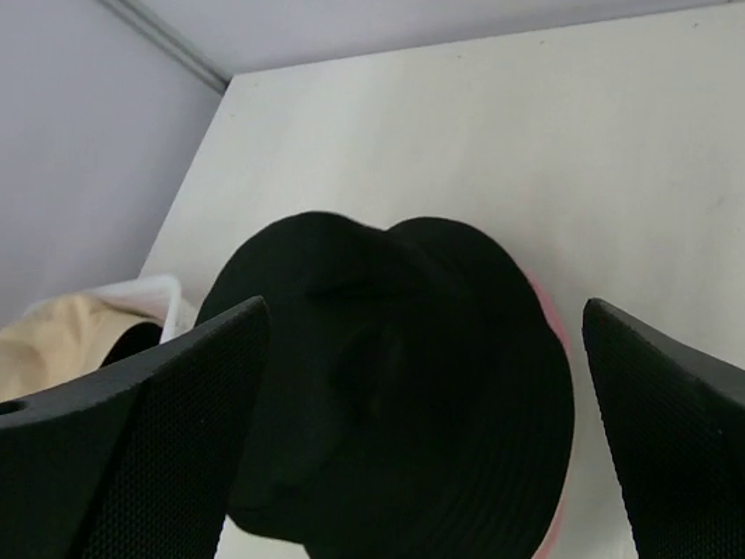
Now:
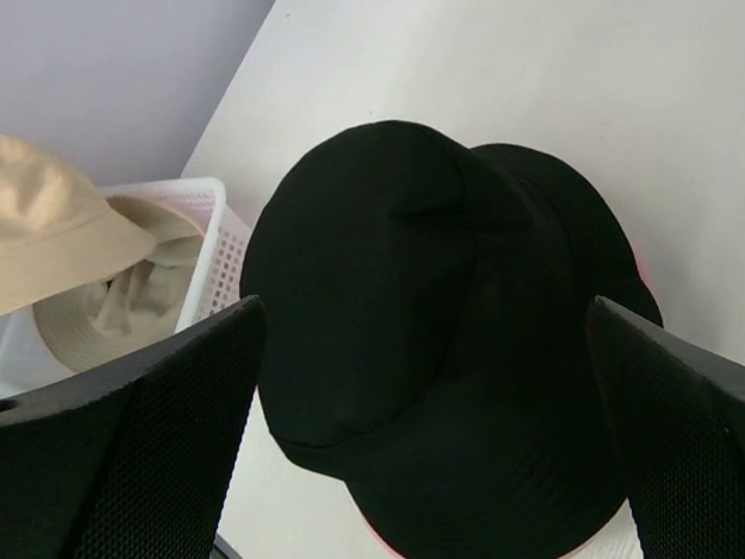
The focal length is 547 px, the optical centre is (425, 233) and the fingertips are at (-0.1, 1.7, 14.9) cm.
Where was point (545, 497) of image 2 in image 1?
[479, 533]
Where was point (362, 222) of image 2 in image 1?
[284, 304]
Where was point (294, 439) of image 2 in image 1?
[239, 505]
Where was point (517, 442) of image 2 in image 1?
[445, 482]
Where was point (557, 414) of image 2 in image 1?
[478, 453]
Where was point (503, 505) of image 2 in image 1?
[443, 545]
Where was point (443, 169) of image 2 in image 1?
[350, 252]
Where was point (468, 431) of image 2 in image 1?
[395, 475]
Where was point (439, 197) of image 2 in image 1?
[347, 276]
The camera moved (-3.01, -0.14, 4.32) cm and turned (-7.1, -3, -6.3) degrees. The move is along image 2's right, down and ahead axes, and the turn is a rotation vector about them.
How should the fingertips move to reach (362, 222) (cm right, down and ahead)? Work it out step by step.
Match in image 1: (284, 304)
Lens distortion: small
With the camera's turn undone = (284, 304) rotated by (7.1, 3, 6.3) degrees = (312, 221)
Parallax in x = 312 - 362 = -50 px
Pixels from centre = 312 - 425 = -113 px
Depth = (focal length * move right - pixels from centre * move ahead) / parallax = (547 * (-3.01) - (-113) * 4.32) / (-50) = (-1646.47 - (-488.16)) / (-50) = -1158.31 / (-50) = 23.2 cm
Right of the camera = (x - centre x) * depth / focal length = (362 - 425) * 23.2 / 547 = -2.7 cm
Down from the camera = (y - centre y) * depth / focal length = (222 - 233) * 23.2 / 547 = -0.5 cm
Offset = (right, down, depth) - fingertips = (-2.7, -0.5, 23.2) - (-0.1, 1.7, 14.9) = (-2.6, -2.2, 8.3) cm
Would closing now pinch that exact spot? no
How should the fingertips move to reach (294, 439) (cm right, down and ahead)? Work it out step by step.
Match in image 1: (239, 505)
Lens distortion: small
With the camera's turn undone = (239, 505) rotated by (7.1, 3, 6.3) degrees = (255, 403)
Parallax in x = 255 - 294 = -39 px
Pixels from centre = 255 - 425 = -170 px
Depth = (focal length * move right - pixels from centre * move ahead) / parallax = (547 * (-3.01) - (-170) * 4.32) / (-39) = (-1646.47 - (-734.4)) / (-39) = -912.07 / (-39) = 23.4 cm
Right of the camera = (x - centre x) * depth / focal length = (294 - 425) * 23.4 / 547 = -5.6 cm
Down from the camera = (y - centre y) * depth / focal length = (439 - 233) * 23.4 / 547 = 8.8 cm
Offset = (right, down, depth) - fingertips = (-5.6, 8.8, 23.4) - (-0.1, 1.7, 14.9) = (-5.5, 7.1, 8.5) cm
Would closing now pinch that exact spot? no
